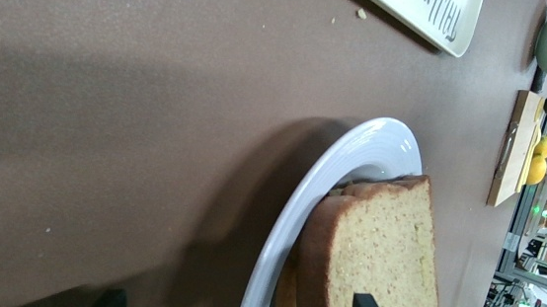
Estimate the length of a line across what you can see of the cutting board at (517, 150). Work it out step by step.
Real size ≈ 23.5 cm
Edge pixels: (502, 201), (535, 92)
Size in the image = sqrt((535 - 502)^2 + (201 - 92)^2) = 114 px
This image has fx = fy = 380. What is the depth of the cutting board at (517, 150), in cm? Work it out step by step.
Depth = focal length * real size / size in the image = 380 * 23.5 / 114 = 78.3 cm
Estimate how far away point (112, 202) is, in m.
0.144
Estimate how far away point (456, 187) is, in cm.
54.7
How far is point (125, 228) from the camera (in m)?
0.151
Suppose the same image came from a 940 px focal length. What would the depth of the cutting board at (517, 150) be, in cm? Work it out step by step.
Depth = focal length * real size / size in the image = 940 * 23.5 / 114 = 193.8 cm
